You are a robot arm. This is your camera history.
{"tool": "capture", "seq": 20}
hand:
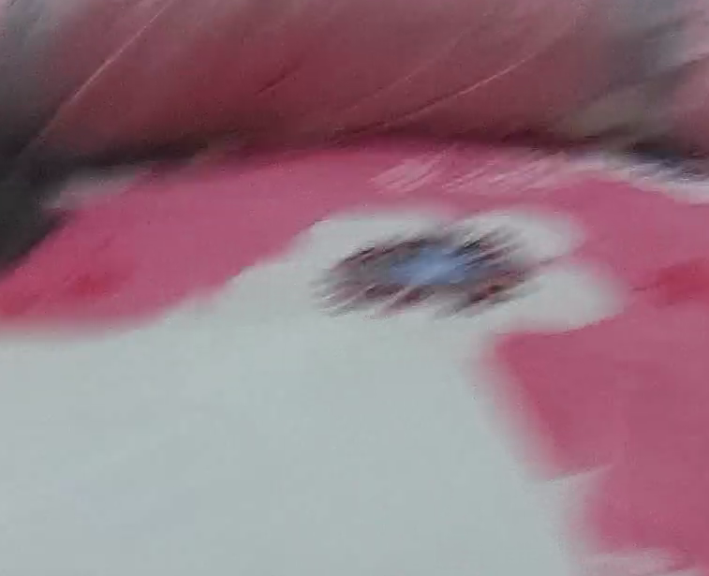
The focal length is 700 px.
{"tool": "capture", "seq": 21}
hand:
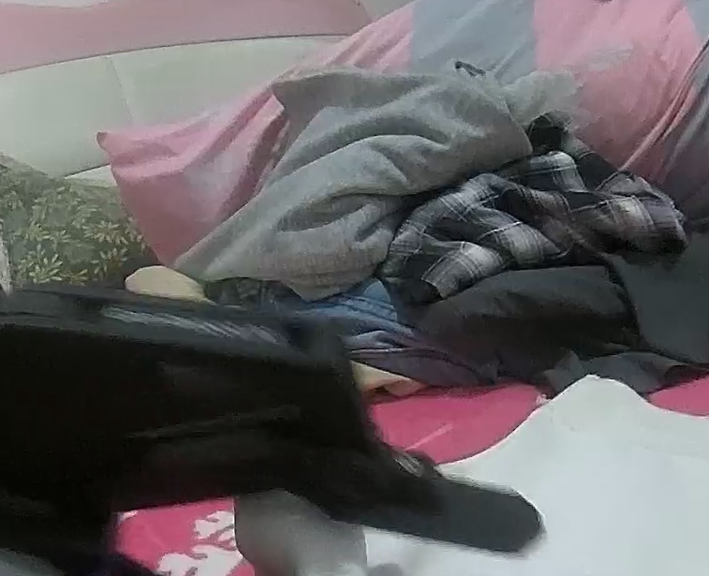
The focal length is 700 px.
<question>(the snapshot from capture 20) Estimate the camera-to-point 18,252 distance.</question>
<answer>20.1 inches</answer>
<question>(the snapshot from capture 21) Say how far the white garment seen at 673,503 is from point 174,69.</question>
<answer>44.5 inches</answer>
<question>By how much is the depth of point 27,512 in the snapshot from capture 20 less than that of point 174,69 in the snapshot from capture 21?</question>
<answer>37.5 inches</answer>
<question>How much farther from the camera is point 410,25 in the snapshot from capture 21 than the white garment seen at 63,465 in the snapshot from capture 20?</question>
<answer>16.3 inches</answer>
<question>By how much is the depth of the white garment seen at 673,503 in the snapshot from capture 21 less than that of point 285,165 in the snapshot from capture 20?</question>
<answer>15.8 inches</answer>
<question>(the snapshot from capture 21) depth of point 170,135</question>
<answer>27.4 inches</answer>
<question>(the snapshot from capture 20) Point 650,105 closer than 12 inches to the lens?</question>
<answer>No</answer>
